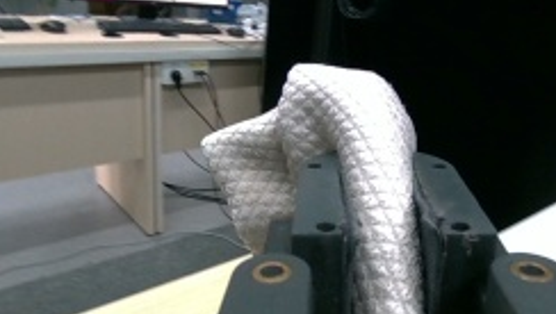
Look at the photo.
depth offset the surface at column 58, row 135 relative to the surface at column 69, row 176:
-0.79 m
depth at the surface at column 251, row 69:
1.92 m
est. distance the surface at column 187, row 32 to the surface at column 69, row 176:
1.00 m
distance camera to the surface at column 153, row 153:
1.83 m
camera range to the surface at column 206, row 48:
1.79 m
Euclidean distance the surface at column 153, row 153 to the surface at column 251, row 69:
0.48 m
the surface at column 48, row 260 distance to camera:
1.79 m
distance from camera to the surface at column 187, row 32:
1.88 m
